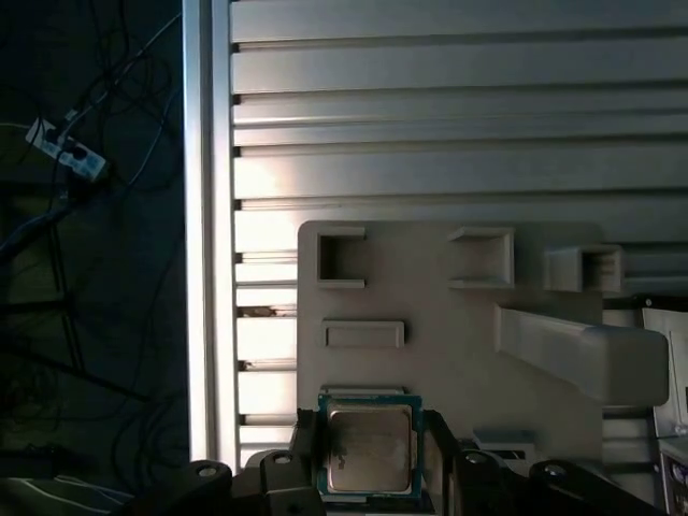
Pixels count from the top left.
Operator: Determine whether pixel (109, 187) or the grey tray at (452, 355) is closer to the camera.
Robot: The grey tray at (452, 355) is the nearer one.
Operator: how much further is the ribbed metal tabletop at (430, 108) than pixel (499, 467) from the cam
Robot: Something like 20.6 cm.
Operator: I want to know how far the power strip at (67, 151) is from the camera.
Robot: I'd say 113.9 cm.
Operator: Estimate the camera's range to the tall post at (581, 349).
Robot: The tall post at (581, 349) sits about 17.6 cm away.
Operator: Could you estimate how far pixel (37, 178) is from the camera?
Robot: Depth: 114.7 cm.
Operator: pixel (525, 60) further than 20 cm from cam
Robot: Yes.
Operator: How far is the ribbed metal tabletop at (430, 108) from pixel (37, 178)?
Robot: Around 123.3 cm.
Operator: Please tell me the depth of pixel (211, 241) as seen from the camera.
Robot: It's 31.6 cm away.
